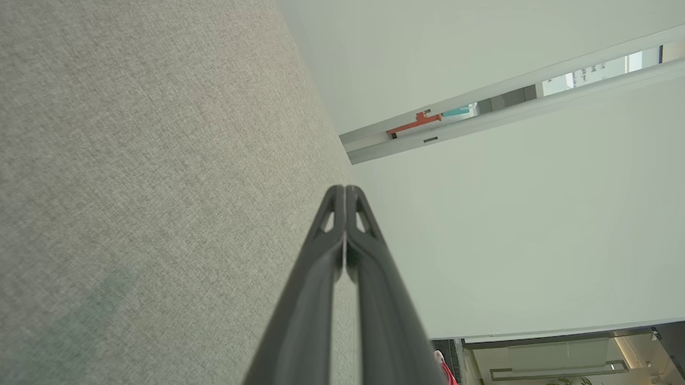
**Question:** what is distance of point (x=162, y=367) to the camera
Measure in cm. Say it as you would aloud.
**Answer:** fifteen centimetres

**Question:** Please determine how far apart point (x=105, y=373) and point (x=162, y=367) are. Measure in cm. Say it as you would aloud.
**Answer:** three centimetres

**Question:** I need to know: is point (x=288, y=323) over 14 centimetres from the camera? Yes or no?
**Answer:** no

**Question:** which is nearer, point (x=249, y=304) or point (x=105, y=373)
**Answer:** point (x=105, y=373)

**Question:** Compare the depth of point (x=68, y=99) and point (x=417, y=268); which is closer to the camera?
**Answer:** point (x=68, y=99)

**Question:** Tell me the distance from the camera to point (x=490, y=320). Measure in cm. Say it as you would aloud.
**Answer:** one hundred seventeen centimetres

